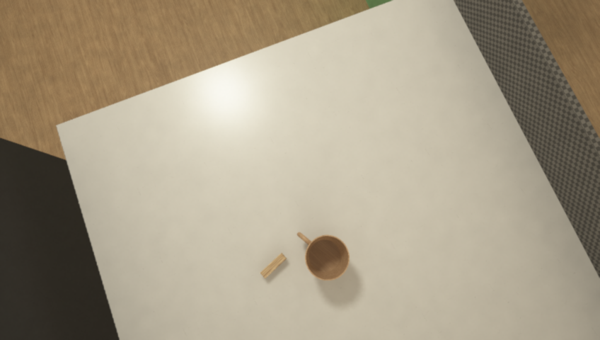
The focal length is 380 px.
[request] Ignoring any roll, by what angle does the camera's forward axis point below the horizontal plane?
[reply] 80 degrees
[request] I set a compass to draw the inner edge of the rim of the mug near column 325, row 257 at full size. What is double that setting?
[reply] 0.089m
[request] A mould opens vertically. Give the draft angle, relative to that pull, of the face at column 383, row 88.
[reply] 90 degrees
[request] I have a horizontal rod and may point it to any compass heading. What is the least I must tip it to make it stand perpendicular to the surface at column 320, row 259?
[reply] 90 degrees
